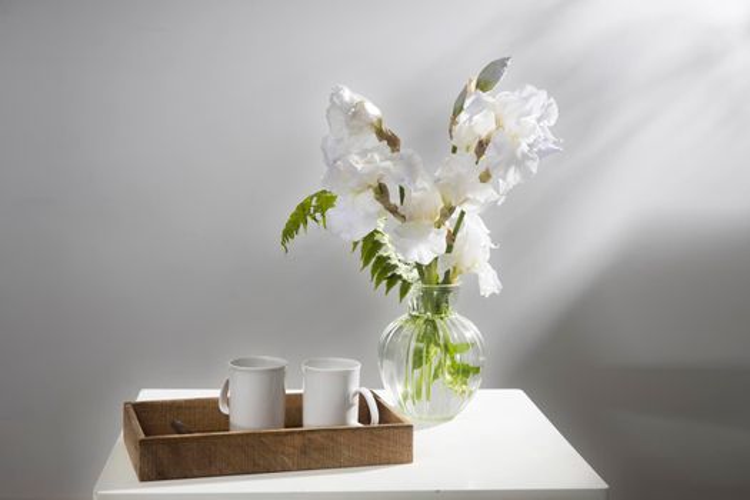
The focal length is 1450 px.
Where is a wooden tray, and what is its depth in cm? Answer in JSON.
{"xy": [255, 445], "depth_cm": 196.7}
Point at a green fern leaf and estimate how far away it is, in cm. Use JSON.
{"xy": [386, 263], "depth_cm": 220.9}
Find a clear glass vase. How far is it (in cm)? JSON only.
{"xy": [432, 356], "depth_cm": 215.9}
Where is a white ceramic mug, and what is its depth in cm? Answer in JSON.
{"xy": [333, 393], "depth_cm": 207.3}
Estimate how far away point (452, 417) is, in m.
2.21
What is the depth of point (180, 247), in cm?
253.3
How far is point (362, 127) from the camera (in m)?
2.10
